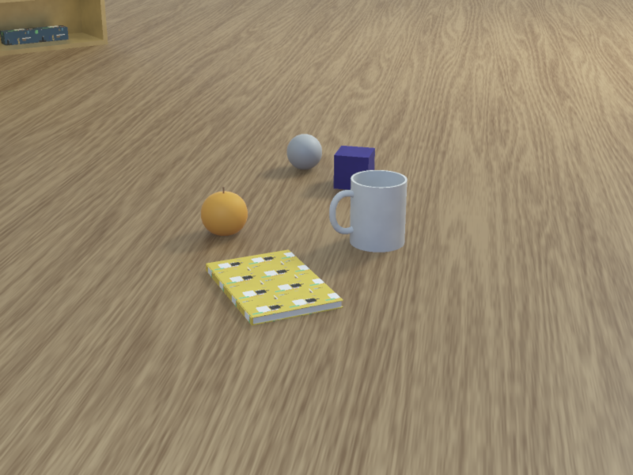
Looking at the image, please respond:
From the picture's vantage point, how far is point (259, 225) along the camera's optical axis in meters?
1.519

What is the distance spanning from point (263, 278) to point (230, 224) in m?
0.170

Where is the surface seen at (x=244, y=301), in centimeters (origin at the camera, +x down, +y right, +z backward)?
(8.3, -9.3, -123.5)

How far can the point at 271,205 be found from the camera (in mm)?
1606

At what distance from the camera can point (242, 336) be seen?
3.836 feet

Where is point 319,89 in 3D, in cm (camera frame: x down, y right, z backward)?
(-37.6, 0.7, -240.6)

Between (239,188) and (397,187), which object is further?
(239,188)

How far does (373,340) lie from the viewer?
3.804ft

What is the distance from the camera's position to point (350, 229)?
1430 millimetres

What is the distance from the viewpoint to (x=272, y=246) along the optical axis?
1.437 meters

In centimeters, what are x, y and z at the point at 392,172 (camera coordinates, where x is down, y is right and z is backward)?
(-9.8, 11.5, -145.0)

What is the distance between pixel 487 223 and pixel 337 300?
15.64 inches

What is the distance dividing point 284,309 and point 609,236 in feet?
1.886

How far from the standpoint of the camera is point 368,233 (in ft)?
4.627

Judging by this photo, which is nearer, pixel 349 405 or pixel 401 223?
pixel 349 405

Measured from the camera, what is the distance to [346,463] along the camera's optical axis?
0.925m

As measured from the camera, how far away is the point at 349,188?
1.681m

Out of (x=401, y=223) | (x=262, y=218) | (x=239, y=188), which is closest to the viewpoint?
(x=401, y=223)

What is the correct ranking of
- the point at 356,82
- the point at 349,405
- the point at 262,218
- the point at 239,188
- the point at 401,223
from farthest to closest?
the point at 356,82 → the point at 239,188 → the point at 262,218 → the point at 401,223 → the point at 349,405

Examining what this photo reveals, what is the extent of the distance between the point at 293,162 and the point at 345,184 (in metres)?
0.133

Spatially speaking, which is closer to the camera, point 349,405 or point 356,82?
point 349,405

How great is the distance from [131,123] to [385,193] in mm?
886

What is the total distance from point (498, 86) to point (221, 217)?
1.228m
